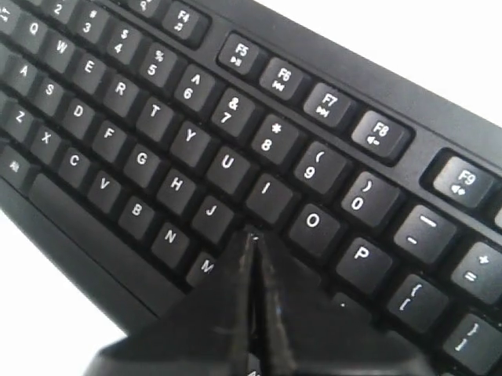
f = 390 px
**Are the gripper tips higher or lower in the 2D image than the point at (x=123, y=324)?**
higher

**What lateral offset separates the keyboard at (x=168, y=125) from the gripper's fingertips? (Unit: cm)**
3.4cm left

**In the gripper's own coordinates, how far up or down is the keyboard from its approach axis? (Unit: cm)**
3.7cm up

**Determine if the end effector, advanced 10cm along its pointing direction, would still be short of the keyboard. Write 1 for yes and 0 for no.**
0

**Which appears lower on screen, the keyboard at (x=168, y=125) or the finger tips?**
the finger tips

